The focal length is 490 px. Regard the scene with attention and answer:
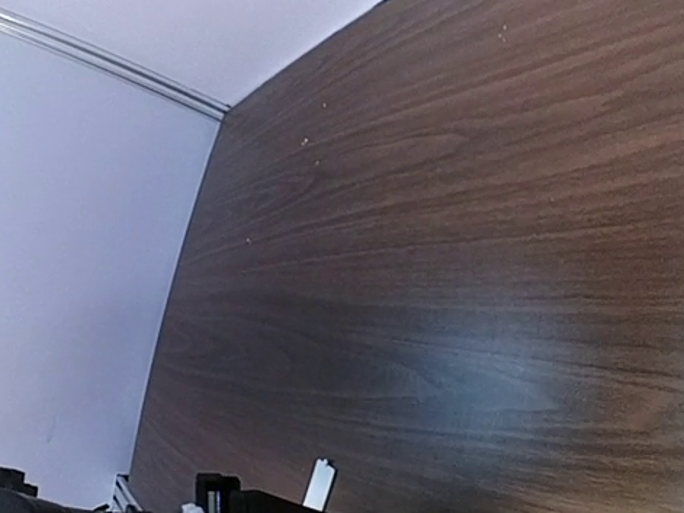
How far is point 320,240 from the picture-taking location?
1.556ft

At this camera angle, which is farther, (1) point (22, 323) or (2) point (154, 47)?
(2) point (154, 47)

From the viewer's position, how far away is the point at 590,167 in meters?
0.27

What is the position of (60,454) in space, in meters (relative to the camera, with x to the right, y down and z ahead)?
(-0.491, 0.336, 0.710)

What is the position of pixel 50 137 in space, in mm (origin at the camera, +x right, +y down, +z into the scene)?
(-515, -219, 753)

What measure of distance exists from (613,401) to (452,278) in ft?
0.47

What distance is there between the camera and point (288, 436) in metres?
0.41

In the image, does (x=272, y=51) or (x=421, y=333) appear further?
(x=272, y=51)

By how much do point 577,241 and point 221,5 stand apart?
0.62 metres

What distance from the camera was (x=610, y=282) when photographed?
0.23 meters

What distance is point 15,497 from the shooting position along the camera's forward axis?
15.4 cm

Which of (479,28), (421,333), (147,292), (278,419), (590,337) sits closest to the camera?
(590,337)

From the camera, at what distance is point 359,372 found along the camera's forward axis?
1.203 feet

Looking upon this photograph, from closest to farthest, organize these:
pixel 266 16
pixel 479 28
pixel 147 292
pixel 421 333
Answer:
pixel 421 333 < pixel 479 28 < pixel 266 16 < pixel 147 292

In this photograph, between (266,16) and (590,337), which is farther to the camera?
(266,16)

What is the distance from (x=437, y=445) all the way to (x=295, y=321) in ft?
0.69

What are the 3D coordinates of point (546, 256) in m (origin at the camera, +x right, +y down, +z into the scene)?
(0.120, -0.001, 0.272)

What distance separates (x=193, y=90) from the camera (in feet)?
2.96

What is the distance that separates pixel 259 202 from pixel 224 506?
0.45 metres

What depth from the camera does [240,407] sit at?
49.2cm

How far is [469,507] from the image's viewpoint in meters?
0.25

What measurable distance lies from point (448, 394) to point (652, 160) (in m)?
0.19

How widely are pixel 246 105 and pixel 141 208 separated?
0.871 feet
